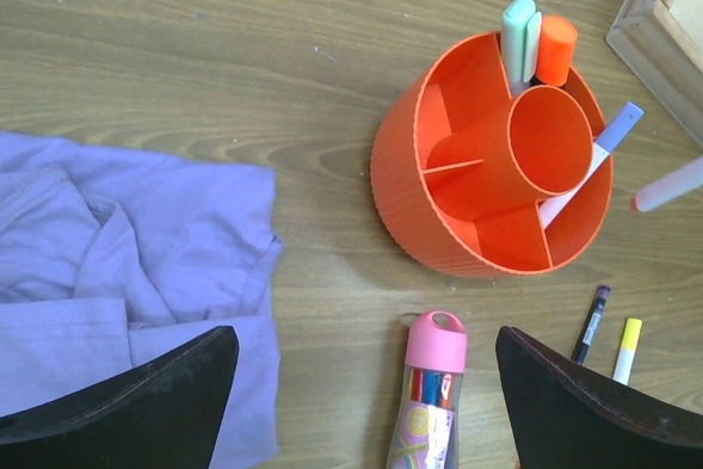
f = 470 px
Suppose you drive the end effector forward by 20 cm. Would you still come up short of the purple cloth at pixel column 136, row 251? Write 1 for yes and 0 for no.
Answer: 0
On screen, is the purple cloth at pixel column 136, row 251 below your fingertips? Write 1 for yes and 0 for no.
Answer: 0.
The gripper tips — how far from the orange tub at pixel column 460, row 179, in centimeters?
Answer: Around 17.6 cm to the orange tub at pixel column 460, row 179.
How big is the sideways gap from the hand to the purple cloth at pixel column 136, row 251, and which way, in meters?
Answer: Roughly 0.133 m left.
